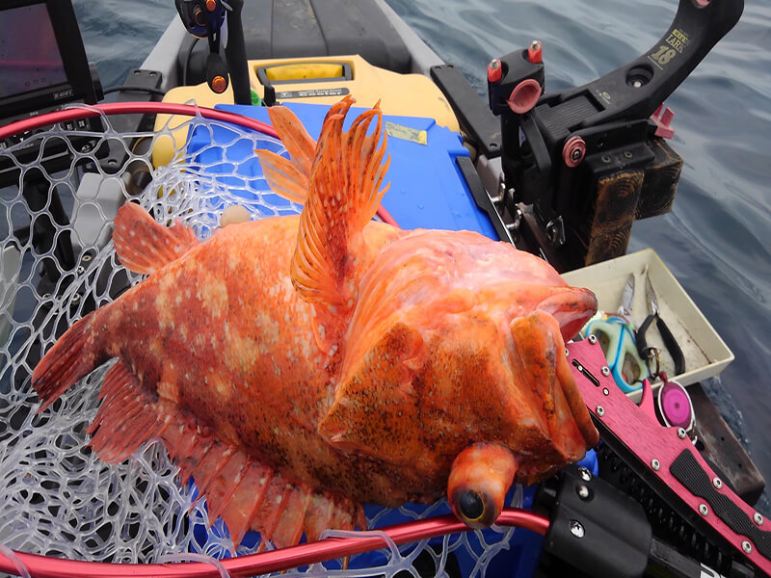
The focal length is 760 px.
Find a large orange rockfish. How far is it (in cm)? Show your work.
Position in the image: (333, 354)
Edges: (71, 330), (569, 373)
Size in pixels = sqrt((569 - 71)^2 + (373 - 330)^2) = 500 px
True size ≈ 39.4 cm
Distance from the camera = focal length * true size / size in pixels = 760 * 39.4 / 500 = 59.9 cm
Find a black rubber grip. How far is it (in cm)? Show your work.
Position in the image: (671, 346)
Edges: (657, 316), (682, 371)
Size in pixels = sqrt((682 - 657)^2 + (371 - 316)^2) = 60 px
True size ≈ 7.3 cm
Distance from the camera = focal length * true size / size in pixels = 760 * 7.3 / 60 = 92.5 cm
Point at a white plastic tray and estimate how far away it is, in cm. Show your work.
Position in the image: (670, 308)
Edges: (602, 262), (724, 368)
Size in pixels = sqrt((724 - 602)^2 + (368 - 262)^2) = 162 px
True size ≈ 20.7 cm
Distance from the camera = focal length * true size / size in pixels = 760 * 20.7 / 162 = 97.1 cm
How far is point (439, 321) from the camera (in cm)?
54.5
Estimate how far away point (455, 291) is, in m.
0.553
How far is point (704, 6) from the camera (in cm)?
90.5
